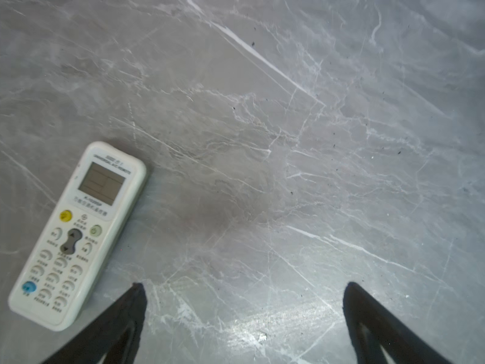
With respect to the fingers, the remote control at <77, 236> is located on the left.
